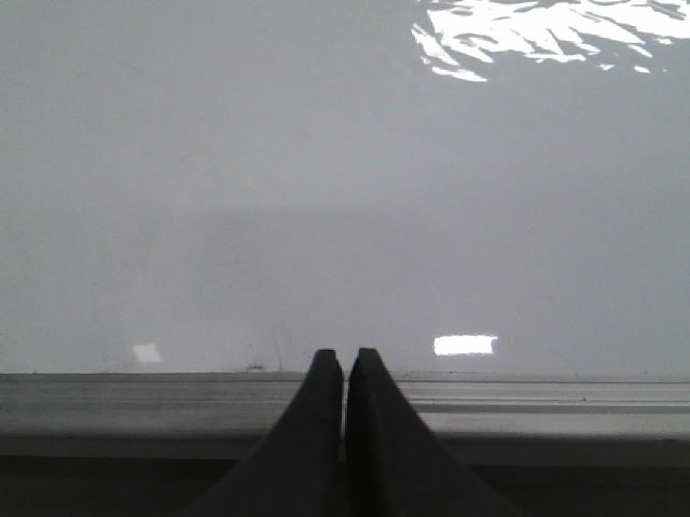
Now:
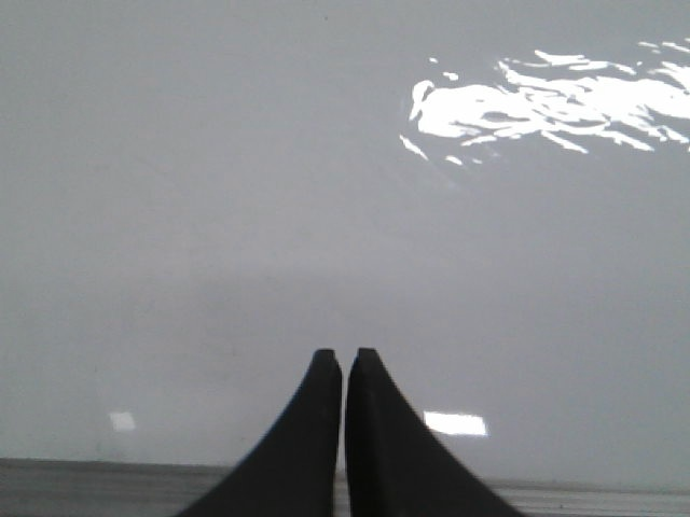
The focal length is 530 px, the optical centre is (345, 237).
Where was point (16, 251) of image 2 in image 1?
[1, 163]
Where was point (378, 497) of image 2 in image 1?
on the gripper
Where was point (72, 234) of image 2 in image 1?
[57, 142]
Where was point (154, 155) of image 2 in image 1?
[137, 52]
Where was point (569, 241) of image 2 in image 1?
[595, 124]
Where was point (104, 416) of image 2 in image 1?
[108, 328]
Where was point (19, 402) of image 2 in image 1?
[21, 317]
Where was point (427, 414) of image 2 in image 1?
[441, 313]
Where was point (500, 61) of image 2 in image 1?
out of view
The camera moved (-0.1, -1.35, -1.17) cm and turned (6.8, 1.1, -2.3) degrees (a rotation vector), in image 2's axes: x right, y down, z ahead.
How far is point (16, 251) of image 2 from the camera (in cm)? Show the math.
Same point in image 1: (1, 163)
Lens distortion: small
Without the rotation = (1, 163) rotated by (-6.8, -1.1, 2.3) degrees = (-8, 212)
Disparity in y = 212 - 251 = -39 px
Pixels from centre = 212 - 237 = -25 px
Depth = (focal length * move down - pixels from centre * move ahead) / disparity = (530 * (-1.35) - (-25) * (-1.17)) / (-39) = (-715.5 - 29.25) / (-39) = -744.75 / (-39) = 19.1 cm
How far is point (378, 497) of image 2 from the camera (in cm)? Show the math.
Same point in image 1: it moves with the camera, so can't triangulate
Estimated depth: about 6.4 cm
